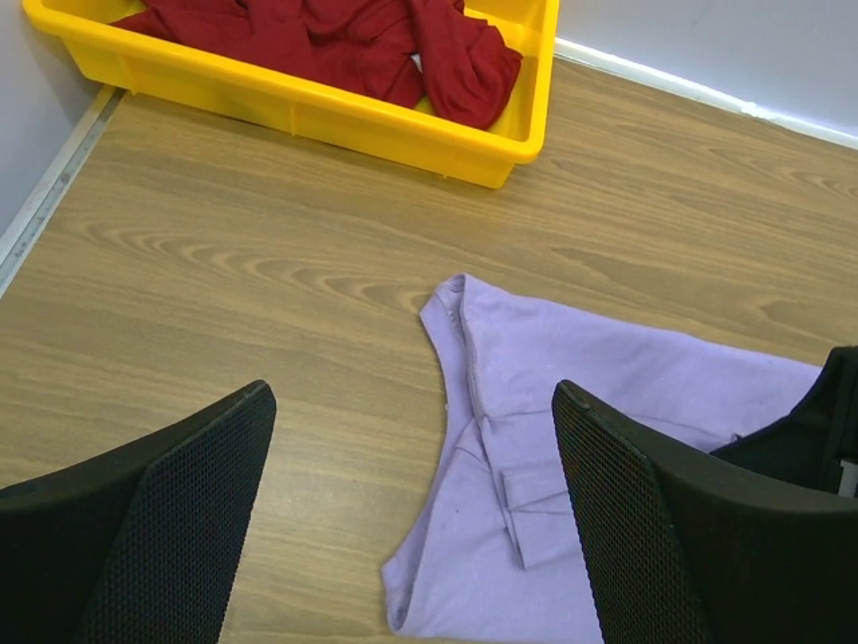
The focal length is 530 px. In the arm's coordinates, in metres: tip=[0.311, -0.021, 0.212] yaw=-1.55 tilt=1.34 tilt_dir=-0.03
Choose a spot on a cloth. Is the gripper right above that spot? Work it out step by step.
Cloth: pixel (487, 566)
Spot straight below the gripper: (359, 498)
Gap right in the image ≈ 0.077 m
Gap up in the image ≈ -0.039 m
Image right, in the arm's axes = (cos(yaw), sin(yaw)) = (cos(-1.55), sin(-1.55)) = (0.021, -1.000)
Image up, in the arm's axes = (-sin(yaw), cos(yaw)) = (1.000, 0.021)
Move = gap right × image right + gap up × image up = 0.077 × (0.021, -1.000) + (-0.039) × (1.000, 0.021) = (-0.037, -0.078) m
Goal = tip + move = (0.311, -0.021) + (-0.037, -0.078) = (0.274, -0.099) m
Length of the move = √((-0.037)² + (-0.078)²) = 0.086 m
Lined up (within 0.02 m)? 0.086 ≥ 0.02, so no
